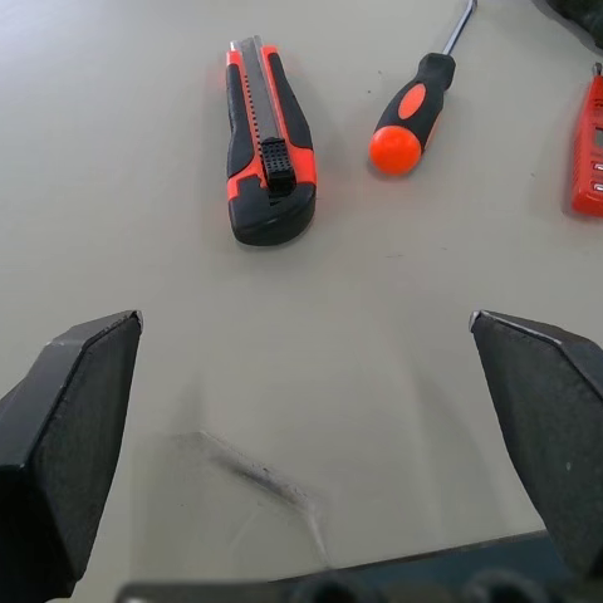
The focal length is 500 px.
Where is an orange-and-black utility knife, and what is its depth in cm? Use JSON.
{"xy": [271, 187], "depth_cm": 18.4}
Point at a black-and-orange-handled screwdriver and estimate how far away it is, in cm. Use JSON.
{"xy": [406, 126], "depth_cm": 19.6}
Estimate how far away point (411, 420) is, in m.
0.15
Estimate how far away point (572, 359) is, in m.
0.07
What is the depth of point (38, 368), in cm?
7.1
